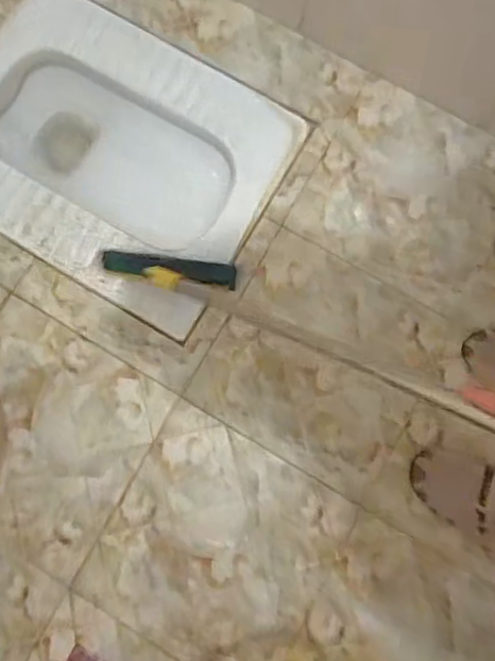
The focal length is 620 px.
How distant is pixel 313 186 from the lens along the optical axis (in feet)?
3.156

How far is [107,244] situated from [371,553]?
0.589 metres

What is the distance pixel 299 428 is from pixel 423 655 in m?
0.335

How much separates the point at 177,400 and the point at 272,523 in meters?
0.221

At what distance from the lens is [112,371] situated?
36.12 inches

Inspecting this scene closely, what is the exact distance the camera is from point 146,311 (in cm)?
93.6

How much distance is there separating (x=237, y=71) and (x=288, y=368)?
0.483 meters

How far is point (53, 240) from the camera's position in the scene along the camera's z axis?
3.060ft

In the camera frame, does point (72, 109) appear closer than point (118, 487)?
No

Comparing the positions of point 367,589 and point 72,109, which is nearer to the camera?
point 367,589

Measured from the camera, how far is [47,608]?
90.0 centimetres

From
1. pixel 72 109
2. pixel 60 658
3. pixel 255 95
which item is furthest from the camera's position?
pixel 72 109

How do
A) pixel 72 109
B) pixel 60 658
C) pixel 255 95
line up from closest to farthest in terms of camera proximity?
pixel 60 658 < pixel 255 95 < pixel 72 109

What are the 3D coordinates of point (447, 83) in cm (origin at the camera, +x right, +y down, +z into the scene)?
(30.7, -38.4, 93.7)

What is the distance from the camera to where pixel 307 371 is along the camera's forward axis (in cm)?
93.9

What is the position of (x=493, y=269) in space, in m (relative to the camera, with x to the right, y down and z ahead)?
(0.372, -0.098, 0.965)

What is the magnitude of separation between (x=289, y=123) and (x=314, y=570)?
66.0cm

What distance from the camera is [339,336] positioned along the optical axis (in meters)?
0.957

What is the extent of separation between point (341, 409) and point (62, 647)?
500 mm

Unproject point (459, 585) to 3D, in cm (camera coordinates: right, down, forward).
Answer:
(29.2, 34.8, 94.1)

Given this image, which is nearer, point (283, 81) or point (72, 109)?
point (283, 81)

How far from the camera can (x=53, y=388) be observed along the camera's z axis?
91.7cm

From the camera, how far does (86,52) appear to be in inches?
37.81
